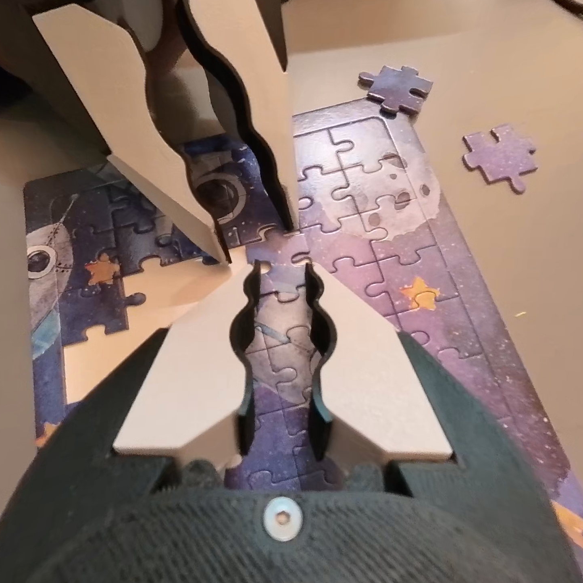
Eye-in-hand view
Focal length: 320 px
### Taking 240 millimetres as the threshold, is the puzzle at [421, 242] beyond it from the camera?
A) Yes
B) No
B) No

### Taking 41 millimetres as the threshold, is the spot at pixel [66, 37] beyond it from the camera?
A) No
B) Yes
B) Yes

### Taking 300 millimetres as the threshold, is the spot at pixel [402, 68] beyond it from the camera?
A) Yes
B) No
B) No

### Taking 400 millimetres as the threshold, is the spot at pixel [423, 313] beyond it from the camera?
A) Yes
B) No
B) No

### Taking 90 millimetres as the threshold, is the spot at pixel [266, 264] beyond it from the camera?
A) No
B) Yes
B) Yes

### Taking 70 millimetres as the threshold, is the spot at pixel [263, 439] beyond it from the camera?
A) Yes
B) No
A) Yes

